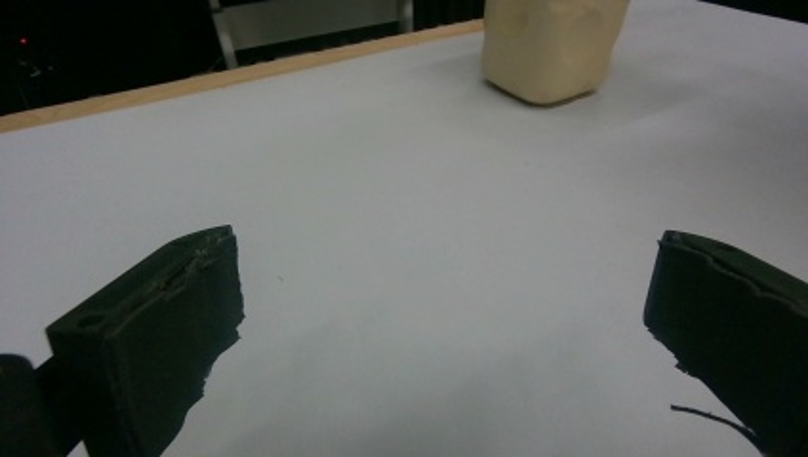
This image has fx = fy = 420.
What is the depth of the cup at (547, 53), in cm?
31.4
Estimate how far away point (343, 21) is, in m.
1.694
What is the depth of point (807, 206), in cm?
22.8
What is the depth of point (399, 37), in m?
0.509
